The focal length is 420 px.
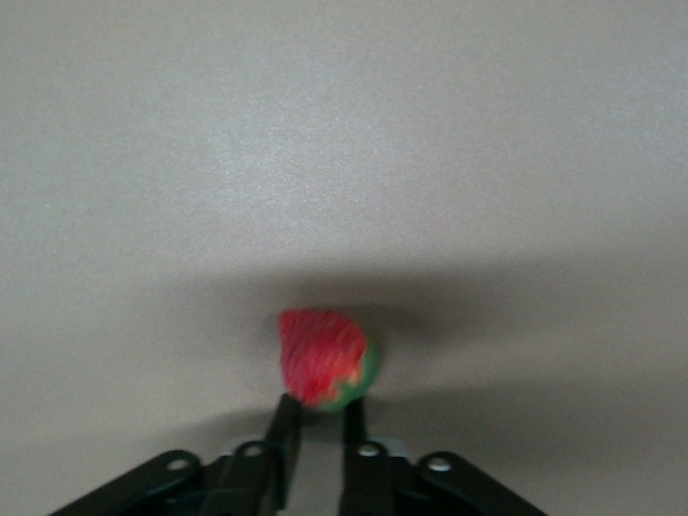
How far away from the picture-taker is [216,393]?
15.6 cm

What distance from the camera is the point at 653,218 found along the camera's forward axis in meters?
0.152

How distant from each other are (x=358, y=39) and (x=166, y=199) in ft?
0.293

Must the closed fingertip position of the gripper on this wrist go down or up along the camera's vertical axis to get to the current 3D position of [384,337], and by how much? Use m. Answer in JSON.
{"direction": "up", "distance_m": 0.035}

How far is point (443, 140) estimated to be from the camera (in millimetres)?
149

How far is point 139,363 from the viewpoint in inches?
6.10

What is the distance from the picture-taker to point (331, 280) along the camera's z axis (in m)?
0.153

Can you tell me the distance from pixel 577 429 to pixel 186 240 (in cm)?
16.4

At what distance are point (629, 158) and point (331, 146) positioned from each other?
108 mm

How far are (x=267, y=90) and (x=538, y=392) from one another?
15.0 cm

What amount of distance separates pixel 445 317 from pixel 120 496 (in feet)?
0.367

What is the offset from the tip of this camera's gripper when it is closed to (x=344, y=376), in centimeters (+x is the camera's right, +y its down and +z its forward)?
(0.9, -2.7, -3.5)

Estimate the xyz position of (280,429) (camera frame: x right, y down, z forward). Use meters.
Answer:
(-0.022, 0.054, 0.133)

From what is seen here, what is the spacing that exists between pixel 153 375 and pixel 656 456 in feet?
0.639

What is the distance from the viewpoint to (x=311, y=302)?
0.153 m

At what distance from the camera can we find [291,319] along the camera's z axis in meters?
0.145

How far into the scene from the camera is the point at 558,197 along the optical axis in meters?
0.151

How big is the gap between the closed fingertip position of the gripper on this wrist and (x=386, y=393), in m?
0.029

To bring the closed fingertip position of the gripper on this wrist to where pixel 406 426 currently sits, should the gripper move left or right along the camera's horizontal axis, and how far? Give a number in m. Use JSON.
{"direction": "right", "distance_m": 0.033}

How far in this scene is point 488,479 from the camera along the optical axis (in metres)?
0.103

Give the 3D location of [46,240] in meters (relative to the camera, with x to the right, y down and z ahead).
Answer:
(-0.110, -0.008, 0.151)

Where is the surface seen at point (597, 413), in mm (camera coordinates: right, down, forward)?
(95, 58, 158)
